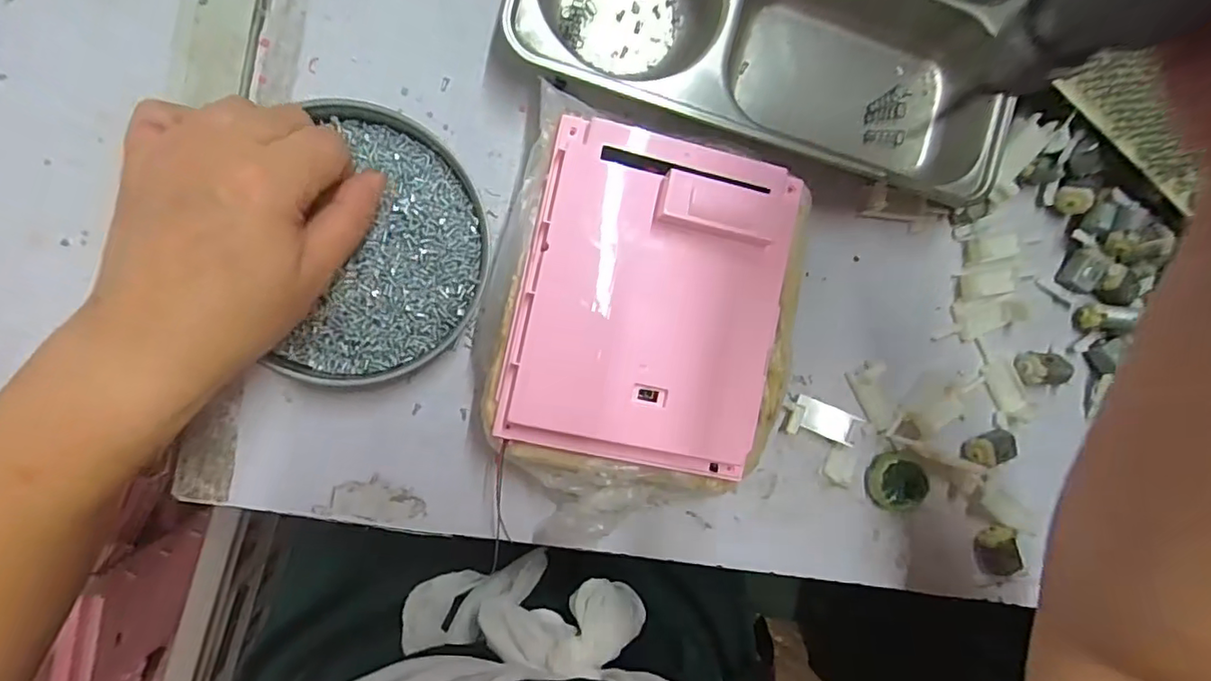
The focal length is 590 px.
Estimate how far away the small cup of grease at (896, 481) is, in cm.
36.0
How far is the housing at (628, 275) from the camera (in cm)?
28.5
